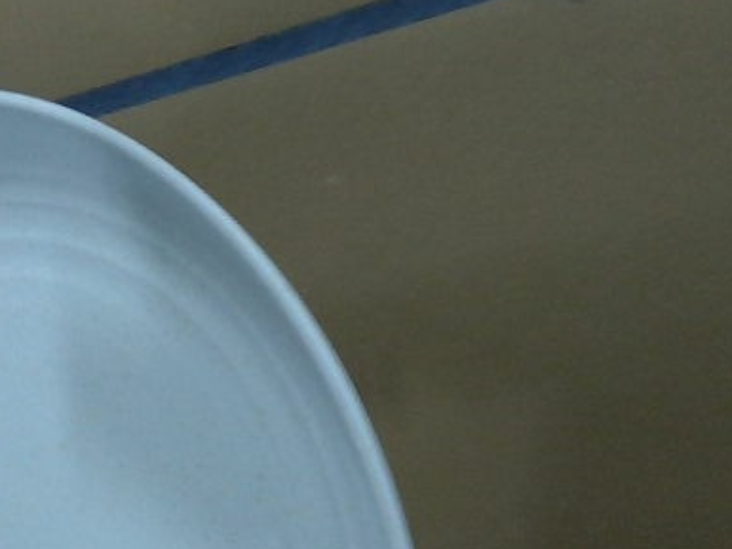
As seen in the photo, which lies farther from the camera: pixel (651, 133) or pixel (202, 494)?
Answer:
Pixel (651, 133).
Which is at less depth: pixel (438, 253) or the blue plate located at (23, 434)?
Answer:
The blue plate located at (23, 434).
what is distance of pixel (200, 97) to the camera
No need to be exact.
Answer:
Approx. 11 in.
Which of pixel (586, 397) and pixel (23, 504) is at the greater distance from the camera?
Answer:
Pixel (586, 397).
Judging from the image, how far is pixel (586, 397) from the blue plate located at (23, 434)? No need to be exact.
Answer:
Approx. 6 in.
distance from camera to pixel (189, 483)? No need to be exact.
Answer:
Approx. 7 in.
Compute the norm of the vector from pixel (651, 133) to pixel (438, 253). No need to be exact.
Answer:
Approx. 3 in.
